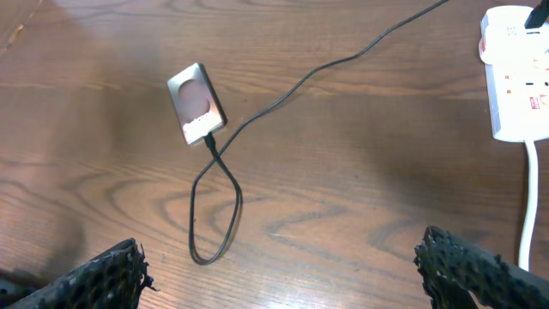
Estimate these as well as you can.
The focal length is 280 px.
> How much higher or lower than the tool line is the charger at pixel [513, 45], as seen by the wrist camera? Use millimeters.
In the eye-in-hand camera, the up/down gap between the gripper's aim and the charger at pixel [513, 45] is 50 mm up.
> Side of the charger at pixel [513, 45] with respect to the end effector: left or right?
For alignment with the charger at pixel [513, 45], the direction of travel is right.
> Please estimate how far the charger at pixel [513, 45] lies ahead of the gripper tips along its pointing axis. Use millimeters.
For the fingertips to be even with the charger at pixel [513, 45], the arm must advance 293 mm.
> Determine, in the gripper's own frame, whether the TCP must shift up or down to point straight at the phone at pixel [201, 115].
To aim directly at the phone at pixel [201, 115], the end effector must shift, in its own frame, down.
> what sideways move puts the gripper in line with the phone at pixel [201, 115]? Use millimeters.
For the fingers to line up with the phone at pixel [201, 115], the hand should shift 128 mm left.
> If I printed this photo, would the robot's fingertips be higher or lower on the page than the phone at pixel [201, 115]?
In the photo, the robot's fingertips appear lower than the phone at pixel [201, 115].
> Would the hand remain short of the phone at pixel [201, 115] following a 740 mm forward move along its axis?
no
